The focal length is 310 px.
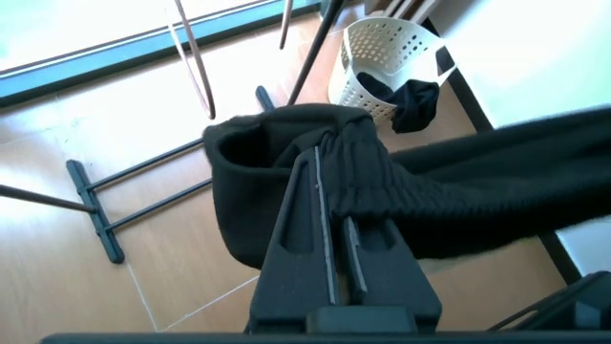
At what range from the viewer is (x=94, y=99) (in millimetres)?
1361

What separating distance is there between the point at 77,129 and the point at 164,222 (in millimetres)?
548

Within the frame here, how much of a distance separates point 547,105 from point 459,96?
47.4 centimetres

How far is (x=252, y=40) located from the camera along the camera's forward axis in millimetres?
1639

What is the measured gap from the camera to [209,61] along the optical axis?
154.4 cm

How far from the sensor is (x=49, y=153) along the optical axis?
126.5cm

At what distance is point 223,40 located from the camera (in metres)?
1.599

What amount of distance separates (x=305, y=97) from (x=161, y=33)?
0.753 metres

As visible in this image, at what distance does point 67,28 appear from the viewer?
136.6 cm

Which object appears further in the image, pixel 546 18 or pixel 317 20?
pixel 317 20

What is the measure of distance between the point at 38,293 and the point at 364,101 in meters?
1.439

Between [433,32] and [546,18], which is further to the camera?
[433,32]

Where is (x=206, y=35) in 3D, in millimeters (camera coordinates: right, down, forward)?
(-488, -689, 1548)

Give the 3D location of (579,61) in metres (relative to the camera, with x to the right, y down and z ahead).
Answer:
(1.076, -0.439, 1.212)

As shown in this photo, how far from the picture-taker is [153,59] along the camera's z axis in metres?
1.474

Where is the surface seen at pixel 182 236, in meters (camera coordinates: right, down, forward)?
(-0.508, 0.263, 1.299)

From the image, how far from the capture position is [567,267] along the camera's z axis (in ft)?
5.046

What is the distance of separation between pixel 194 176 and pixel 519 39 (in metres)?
1.566

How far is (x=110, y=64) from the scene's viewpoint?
4.538 ft

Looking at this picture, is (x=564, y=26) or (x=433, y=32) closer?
(x=564, y=26)

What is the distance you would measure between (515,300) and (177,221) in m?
1.653
